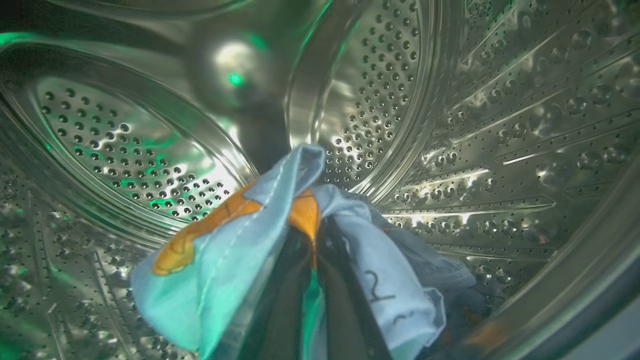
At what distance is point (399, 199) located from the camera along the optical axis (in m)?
0.290

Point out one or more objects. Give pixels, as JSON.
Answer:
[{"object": "shiny steel drum", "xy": [475, 125]}, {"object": "clothes", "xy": [210, 280]}]
